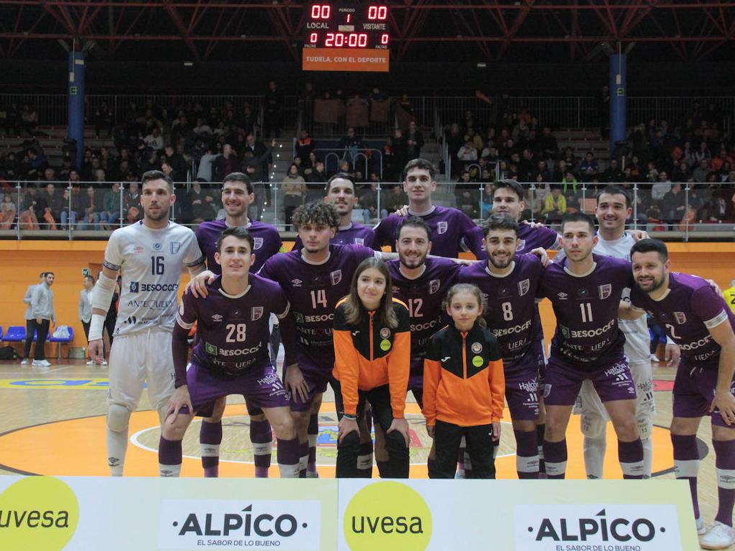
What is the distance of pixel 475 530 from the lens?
423 centimetres

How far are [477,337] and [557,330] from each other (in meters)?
0.98

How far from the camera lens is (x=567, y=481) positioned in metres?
4.33

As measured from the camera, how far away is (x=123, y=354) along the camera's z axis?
19.3 ft

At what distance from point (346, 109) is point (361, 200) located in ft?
29.0

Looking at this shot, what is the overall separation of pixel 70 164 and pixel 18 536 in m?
18.8

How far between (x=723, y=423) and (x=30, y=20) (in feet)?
87.0

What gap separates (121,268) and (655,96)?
2379 cm

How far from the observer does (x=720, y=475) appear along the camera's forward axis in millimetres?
5365

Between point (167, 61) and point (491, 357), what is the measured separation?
2353 cm

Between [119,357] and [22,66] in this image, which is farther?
[22,66]

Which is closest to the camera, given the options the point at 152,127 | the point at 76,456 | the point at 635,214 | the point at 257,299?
the point at 257,299

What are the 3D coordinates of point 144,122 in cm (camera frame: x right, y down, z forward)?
(-706, -485, 2388)

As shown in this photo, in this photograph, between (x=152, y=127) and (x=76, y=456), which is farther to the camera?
(x=152, y=127)

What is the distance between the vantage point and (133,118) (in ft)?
79.3

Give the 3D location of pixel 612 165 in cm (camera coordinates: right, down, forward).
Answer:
(681, -306, 2121)

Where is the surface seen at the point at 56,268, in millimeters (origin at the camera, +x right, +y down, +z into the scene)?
(-7917, -174, 19230)

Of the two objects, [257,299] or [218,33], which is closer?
[257,299]

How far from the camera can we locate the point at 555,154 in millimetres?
22631

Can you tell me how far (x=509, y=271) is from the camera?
5637mm

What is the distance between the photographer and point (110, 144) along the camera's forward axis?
24.5 m

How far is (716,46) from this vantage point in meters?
24.9

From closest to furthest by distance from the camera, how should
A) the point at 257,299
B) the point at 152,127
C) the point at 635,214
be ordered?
the point at 257,299, the point at 635,214, the point at 152,127
